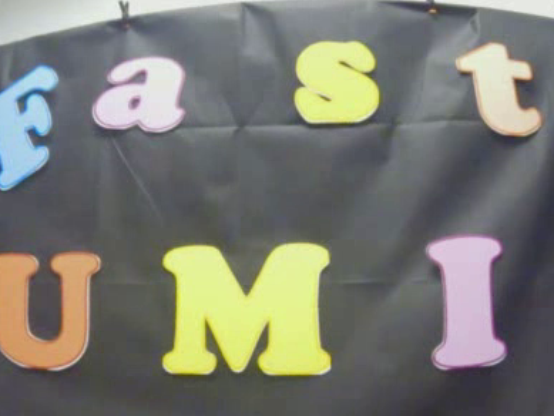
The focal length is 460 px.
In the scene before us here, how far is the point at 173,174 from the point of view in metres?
1.019

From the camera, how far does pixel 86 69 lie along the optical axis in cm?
112.1

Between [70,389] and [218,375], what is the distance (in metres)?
0.357

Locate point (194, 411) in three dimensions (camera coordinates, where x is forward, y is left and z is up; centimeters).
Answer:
(86.7, 17.7, -48.4)

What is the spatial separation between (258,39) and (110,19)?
46.9cm

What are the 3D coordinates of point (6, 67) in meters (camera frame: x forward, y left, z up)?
(1.144, 0.797, 0.523)

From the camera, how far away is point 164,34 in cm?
111.6

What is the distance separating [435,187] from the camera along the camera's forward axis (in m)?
0.941

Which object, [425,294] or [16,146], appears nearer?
[425,294]

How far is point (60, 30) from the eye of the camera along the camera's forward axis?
1.178 metres

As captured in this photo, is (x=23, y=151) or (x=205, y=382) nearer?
(x=205, y=382)

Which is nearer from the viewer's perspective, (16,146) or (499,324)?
(499,324)

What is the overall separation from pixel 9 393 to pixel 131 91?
905 millimetres

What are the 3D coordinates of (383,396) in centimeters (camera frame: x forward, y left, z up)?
(83.6, -21.9, -43.0)

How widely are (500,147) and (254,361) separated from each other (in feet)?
2.513

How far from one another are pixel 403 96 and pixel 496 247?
443 mm

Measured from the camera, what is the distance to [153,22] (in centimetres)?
112.9

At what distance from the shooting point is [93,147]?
105.5 cm

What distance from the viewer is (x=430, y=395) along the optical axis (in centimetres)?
82.5

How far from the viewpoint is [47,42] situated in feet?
3.775

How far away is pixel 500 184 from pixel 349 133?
0.355 m
